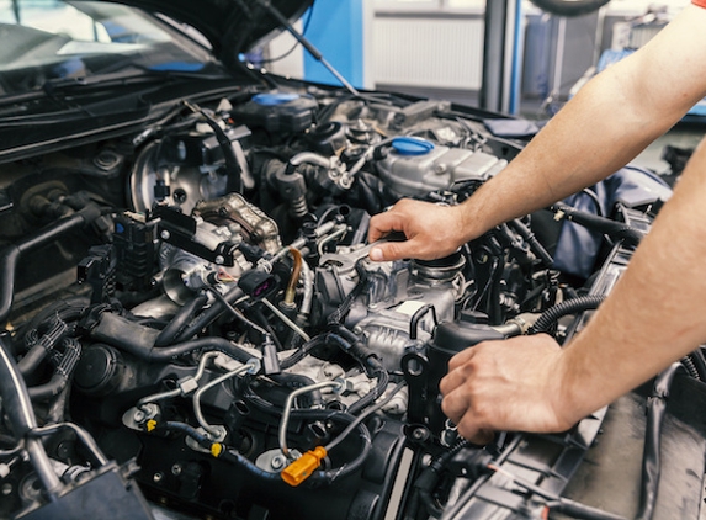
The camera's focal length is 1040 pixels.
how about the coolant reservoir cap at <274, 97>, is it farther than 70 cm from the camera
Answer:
yep
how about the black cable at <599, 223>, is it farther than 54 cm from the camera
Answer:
yep
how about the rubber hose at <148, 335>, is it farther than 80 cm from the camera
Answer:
yep
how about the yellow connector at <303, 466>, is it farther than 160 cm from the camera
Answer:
nope
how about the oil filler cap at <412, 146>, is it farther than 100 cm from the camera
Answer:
yep
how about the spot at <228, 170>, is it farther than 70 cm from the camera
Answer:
yep
